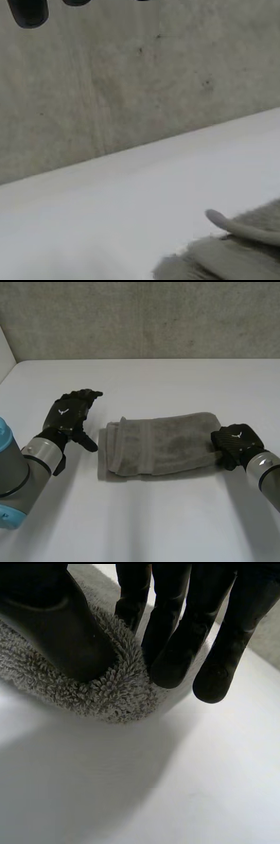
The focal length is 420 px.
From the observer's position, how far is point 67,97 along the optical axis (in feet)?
2.130

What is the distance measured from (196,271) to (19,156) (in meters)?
0.361

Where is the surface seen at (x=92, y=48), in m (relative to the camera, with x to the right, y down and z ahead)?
(-0.072, -0.142, 0.657)

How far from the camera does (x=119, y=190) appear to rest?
0.534 m

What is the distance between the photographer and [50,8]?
626 mm

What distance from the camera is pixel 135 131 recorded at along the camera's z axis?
696 millimetres

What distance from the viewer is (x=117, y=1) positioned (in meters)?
0.663

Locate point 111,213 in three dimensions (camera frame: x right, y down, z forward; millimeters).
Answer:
(-32, 86, 481)

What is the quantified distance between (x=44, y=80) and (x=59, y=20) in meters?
0.092

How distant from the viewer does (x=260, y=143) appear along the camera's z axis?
24.78 inches

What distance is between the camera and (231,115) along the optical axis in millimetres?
763

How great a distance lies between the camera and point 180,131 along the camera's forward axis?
2.378 feet

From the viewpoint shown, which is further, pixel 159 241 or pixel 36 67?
pixel 36 67

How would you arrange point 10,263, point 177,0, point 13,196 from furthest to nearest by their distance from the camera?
1. point 177,0
2. point 13,196
3. point 10,263

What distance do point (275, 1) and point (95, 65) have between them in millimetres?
368

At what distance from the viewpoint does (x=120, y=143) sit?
2.255 ft

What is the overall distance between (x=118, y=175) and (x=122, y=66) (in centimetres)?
19.5

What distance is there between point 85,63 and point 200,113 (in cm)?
22.2

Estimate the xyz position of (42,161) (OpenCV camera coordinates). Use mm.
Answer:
(-149, 34, 643)

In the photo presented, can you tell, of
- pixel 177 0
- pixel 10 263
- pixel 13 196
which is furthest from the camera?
pixel 177 0

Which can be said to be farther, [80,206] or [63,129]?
[63,129]

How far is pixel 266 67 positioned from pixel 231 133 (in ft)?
0.581

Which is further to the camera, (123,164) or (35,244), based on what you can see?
(123,164)
